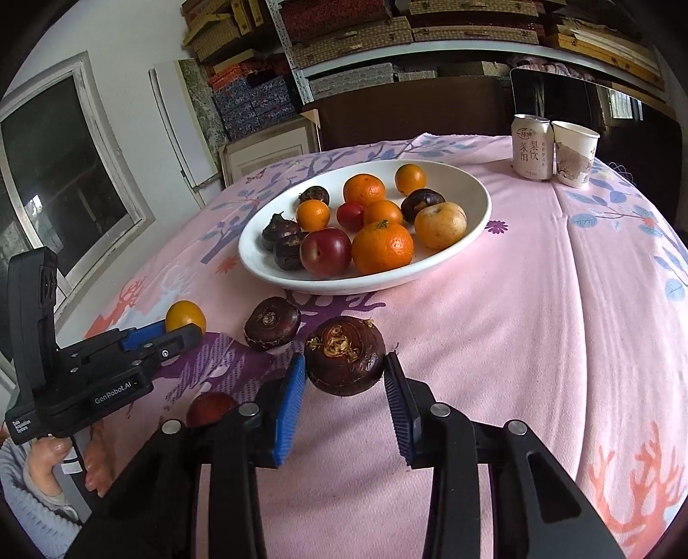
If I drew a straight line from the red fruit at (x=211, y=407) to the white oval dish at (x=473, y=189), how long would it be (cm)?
28.7 centimeters.
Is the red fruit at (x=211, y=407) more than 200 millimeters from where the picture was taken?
No.
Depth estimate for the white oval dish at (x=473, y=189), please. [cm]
23.1 centimeters.
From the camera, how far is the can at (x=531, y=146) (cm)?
24.4 centimeters.
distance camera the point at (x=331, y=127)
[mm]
1043 millimeters.
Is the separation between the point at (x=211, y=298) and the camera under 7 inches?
No.
